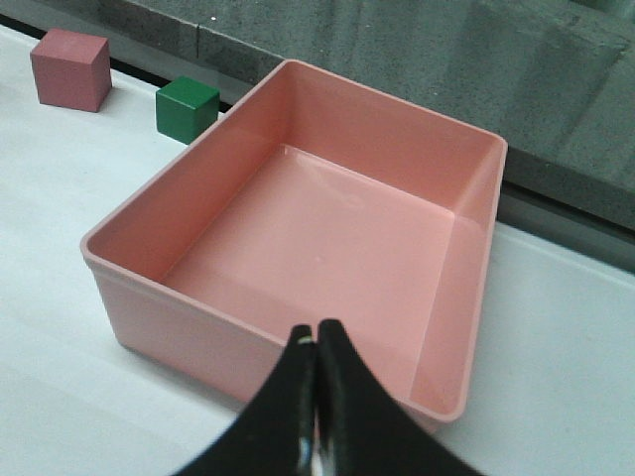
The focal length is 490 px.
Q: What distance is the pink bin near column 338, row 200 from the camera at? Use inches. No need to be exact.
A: 20 inches
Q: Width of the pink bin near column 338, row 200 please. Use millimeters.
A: 256 millimeters
